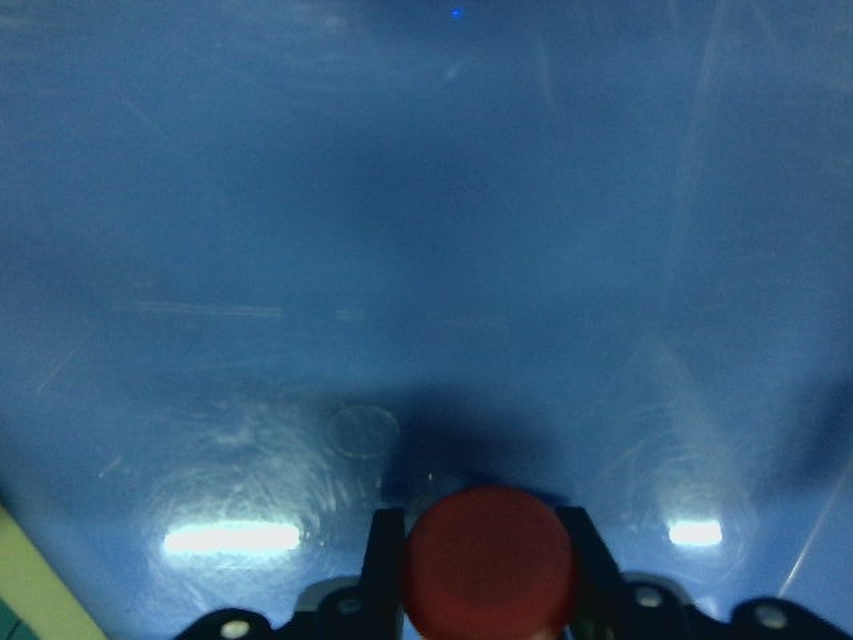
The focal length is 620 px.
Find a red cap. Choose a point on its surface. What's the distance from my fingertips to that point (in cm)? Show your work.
Where the fingertips would meet: at (478, 544), depth ≈ 16.0 cm
Red cap: at (489, 566), depth ≈ 12.5 cm
Ahead = object depth - fingertip depth = 12.5 - 16.0 = -3.5 cm
Right of the fingertips ≈ 0.0 cm
Down from the fingertips ≈ -0.8 cm
Distance = sqrt(ahead^2 + right^2 + down^2) = sqrt((-3.5)^2 + 0.0^2 + (-0.8)^2) = 3.6 cm
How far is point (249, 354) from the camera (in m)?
0.13
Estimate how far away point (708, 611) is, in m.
0.18
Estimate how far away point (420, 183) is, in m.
0.11
